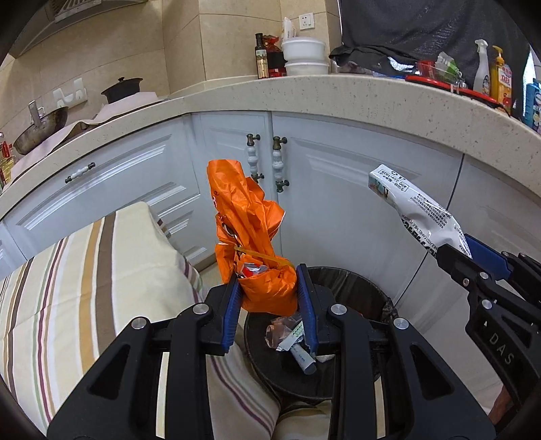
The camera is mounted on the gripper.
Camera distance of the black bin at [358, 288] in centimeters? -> The depth is 38.0 cm.
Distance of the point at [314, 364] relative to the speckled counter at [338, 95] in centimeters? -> I'd say 44.0 cm.
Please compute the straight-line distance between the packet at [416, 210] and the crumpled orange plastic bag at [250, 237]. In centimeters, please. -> Around 12.2 cm, point to point.
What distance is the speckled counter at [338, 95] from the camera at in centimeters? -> 22.7 cm or so.
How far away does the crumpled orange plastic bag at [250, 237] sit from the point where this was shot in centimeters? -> Roughly 10.4 cm.
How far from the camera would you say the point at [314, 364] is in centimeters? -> The point at [314, 364] sits about 31.3 cm away.
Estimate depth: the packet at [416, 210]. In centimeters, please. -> Its depth is about 12.8 cm.
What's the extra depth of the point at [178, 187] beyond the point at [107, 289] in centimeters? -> Depth difference is 52.5 cm.
